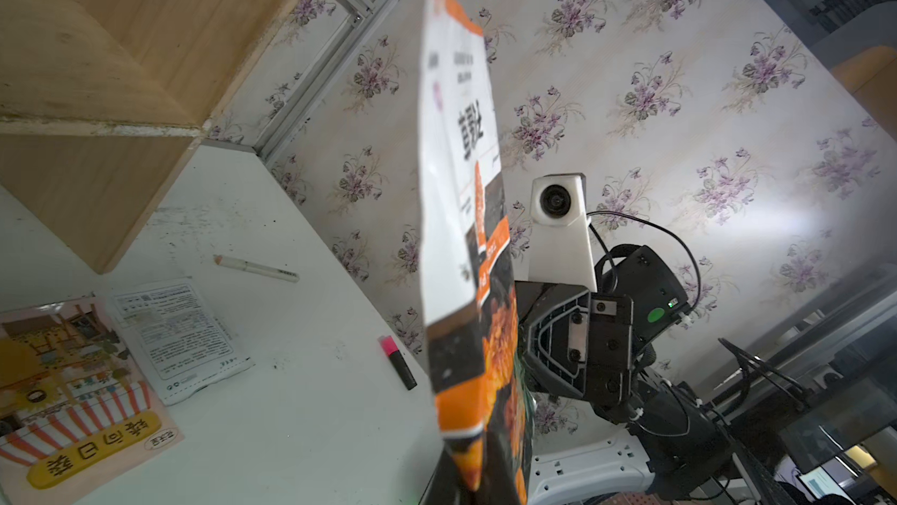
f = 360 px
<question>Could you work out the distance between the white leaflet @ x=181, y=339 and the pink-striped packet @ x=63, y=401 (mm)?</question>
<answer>112 mm</answer>
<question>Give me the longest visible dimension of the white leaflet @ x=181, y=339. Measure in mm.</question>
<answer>139 mm</answer>
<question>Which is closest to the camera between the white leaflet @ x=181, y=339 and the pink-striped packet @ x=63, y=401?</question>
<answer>The pink-striped packet</answer>
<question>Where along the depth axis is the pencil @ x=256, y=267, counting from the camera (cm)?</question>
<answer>58.1 cm</answer>
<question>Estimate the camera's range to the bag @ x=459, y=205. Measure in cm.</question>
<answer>7.5 cm</answer>
